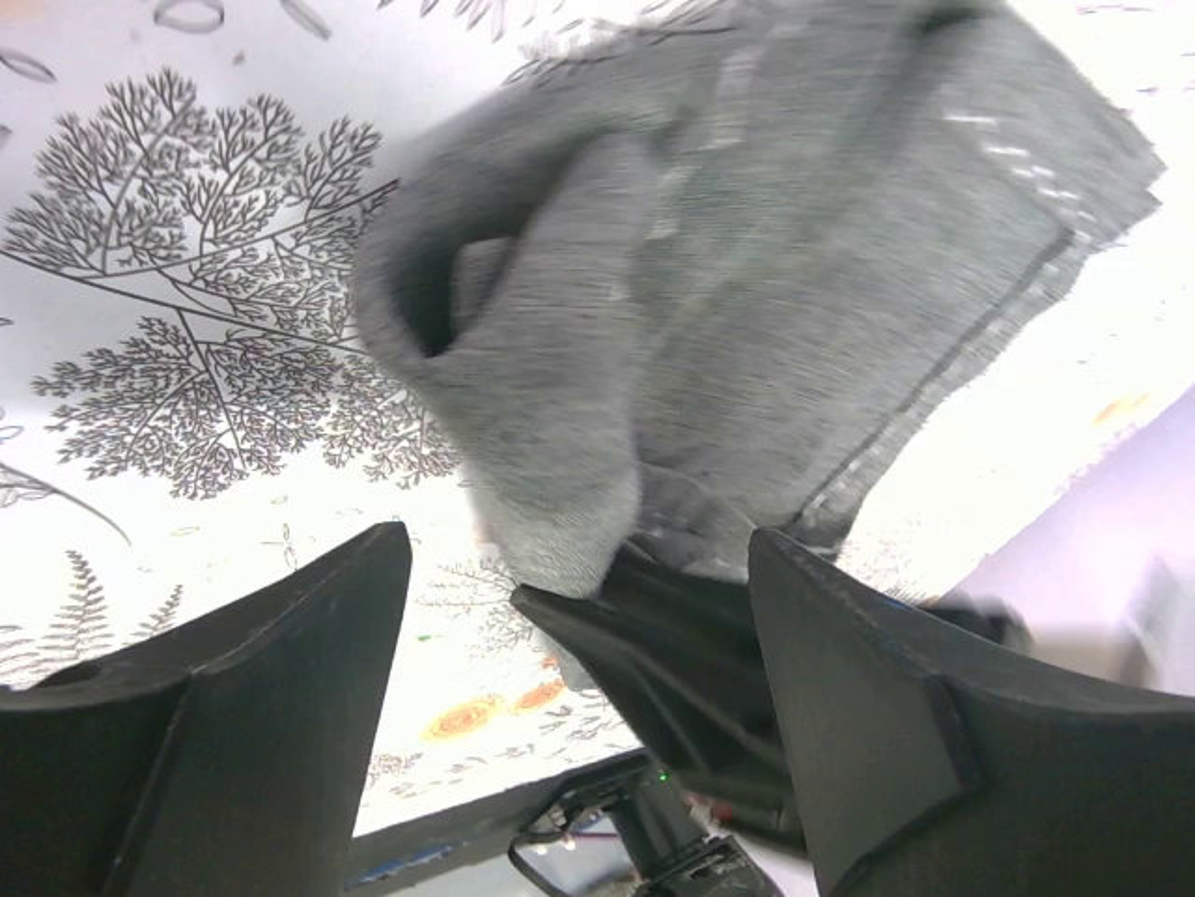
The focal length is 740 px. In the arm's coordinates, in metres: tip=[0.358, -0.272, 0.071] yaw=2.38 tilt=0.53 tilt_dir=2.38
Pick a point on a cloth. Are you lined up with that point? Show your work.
Cloth: at (753, 238)
Spot straight below the gripper: (522, 464)
Offset right in the picture ≈ 0.076 m
Offset up in the picture ≈ 0.020 m
Picture right, in the arm's axes = (cos(yaw), sin(yaw)) = (cos(2.38), sin(2.38)) = (-0.724, 0.690)
Picture up, in the arm's axes = (-sin(yaw), cos(yaw)) = (-0.690, -0.724)
Move = offset right * picture right + offset up * picture up = 0.076 * (-0.724, 0.690) + 0.020 * (-0.690, -0.724) = (-0.069, 0.038) m
Goal = tip + move = (0.358, -0.272) + (-0.069, 0.038) = (0.289, -0.234) m
Length of the move = sqrt((-0.069)^2 + 0.038^2) = 0.079 m
Lined up (within 0.02 m)? 0.079 >= 0.02, so no
